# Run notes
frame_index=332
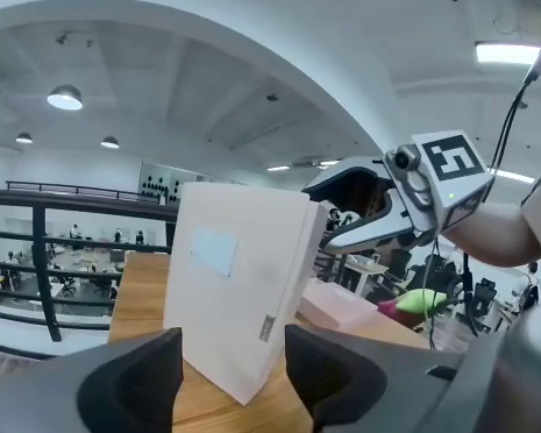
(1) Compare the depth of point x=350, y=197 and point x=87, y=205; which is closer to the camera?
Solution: point x=350, y=197
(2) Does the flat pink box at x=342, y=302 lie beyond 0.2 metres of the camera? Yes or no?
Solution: Yes
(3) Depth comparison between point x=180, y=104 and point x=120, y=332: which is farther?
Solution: point x=180, y=104
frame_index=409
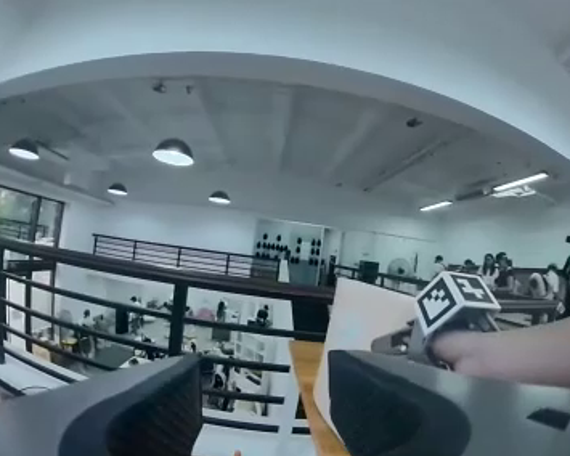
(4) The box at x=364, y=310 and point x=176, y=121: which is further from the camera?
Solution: point x=176, y=121
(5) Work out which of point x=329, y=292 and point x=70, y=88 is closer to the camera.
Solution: point x=329, y=292
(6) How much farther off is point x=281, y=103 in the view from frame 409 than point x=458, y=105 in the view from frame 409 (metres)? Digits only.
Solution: 2.52
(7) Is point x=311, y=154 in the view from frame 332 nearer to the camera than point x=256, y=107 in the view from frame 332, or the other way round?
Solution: point x=256, y=107 in the view from frame 332
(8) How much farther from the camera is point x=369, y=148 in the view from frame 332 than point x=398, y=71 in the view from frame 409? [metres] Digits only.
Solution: 0.89
